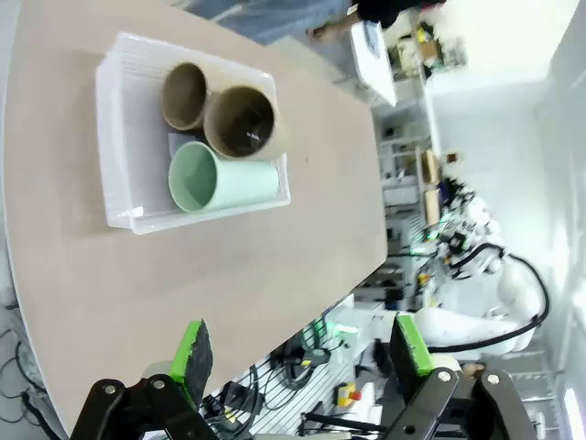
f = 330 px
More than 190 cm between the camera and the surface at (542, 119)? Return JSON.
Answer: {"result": true}
